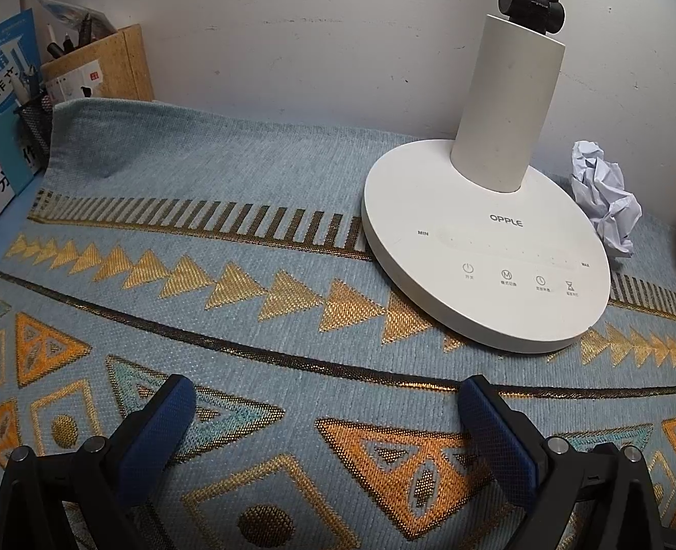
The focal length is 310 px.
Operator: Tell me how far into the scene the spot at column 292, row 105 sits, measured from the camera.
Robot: Approximately 36.2 cm.
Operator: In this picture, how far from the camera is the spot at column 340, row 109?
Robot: That's 35.3 cm.
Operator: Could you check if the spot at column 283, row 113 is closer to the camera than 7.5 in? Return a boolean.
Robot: False
